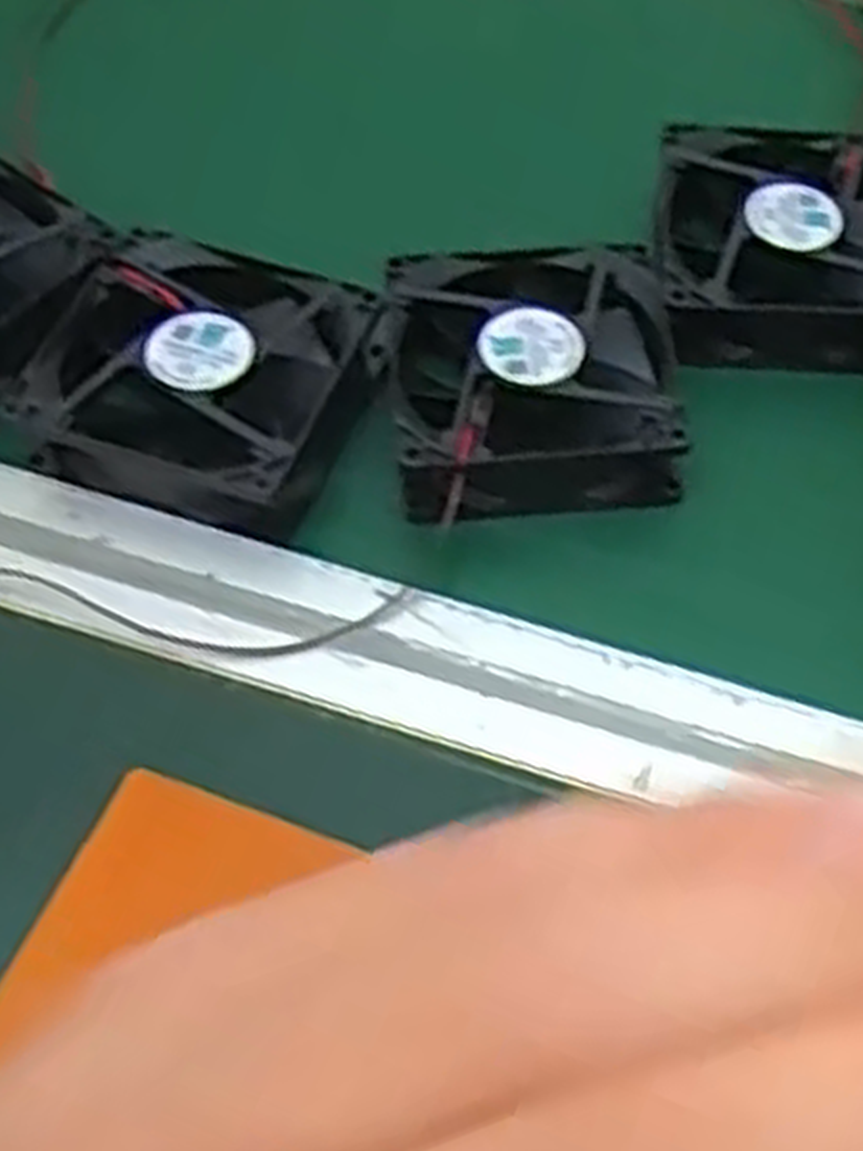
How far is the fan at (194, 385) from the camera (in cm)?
40.8
